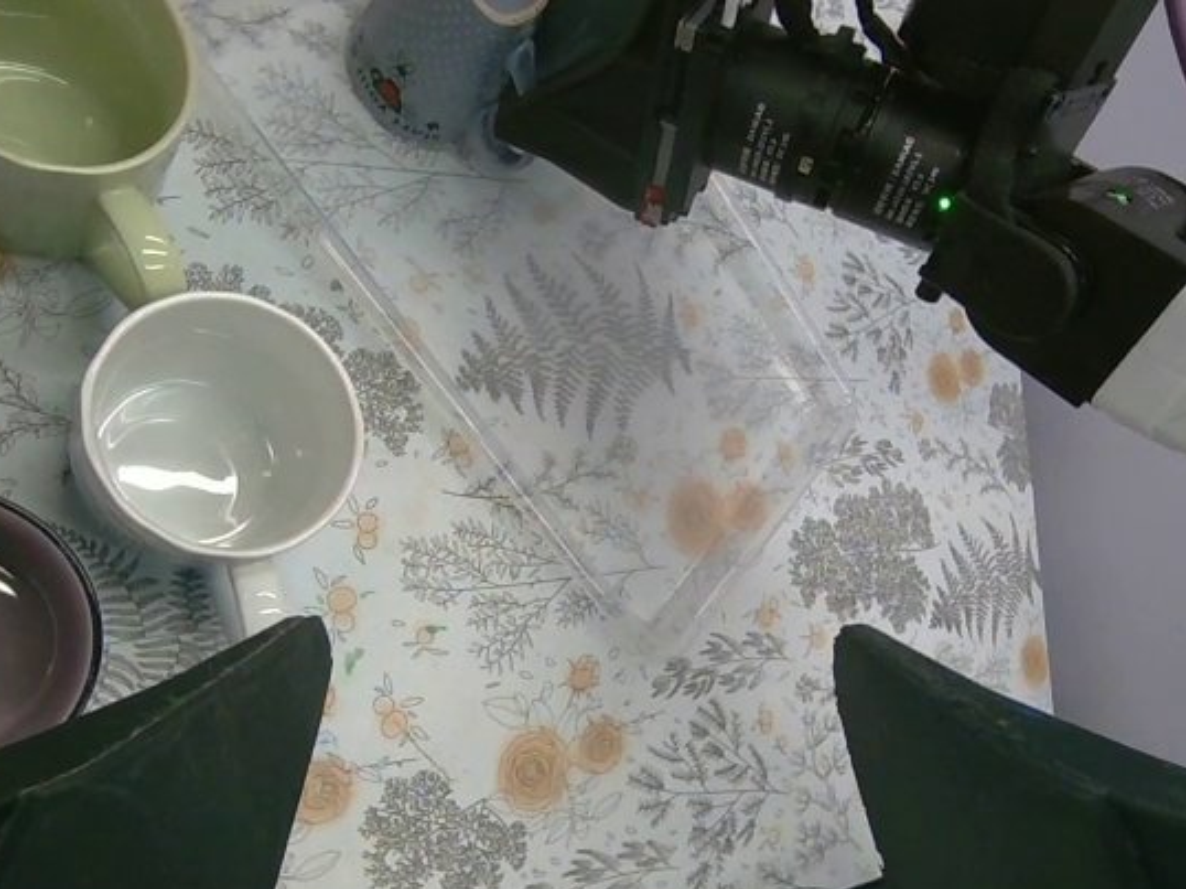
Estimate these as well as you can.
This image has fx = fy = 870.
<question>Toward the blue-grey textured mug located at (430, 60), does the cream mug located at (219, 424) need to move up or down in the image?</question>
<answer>up</answer>
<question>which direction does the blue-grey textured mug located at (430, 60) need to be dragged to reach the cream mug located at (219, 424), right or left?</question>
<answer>left</answer>
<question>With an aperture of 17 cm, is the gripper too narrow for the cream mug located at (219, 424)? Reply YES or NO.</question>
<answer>NO</answer>
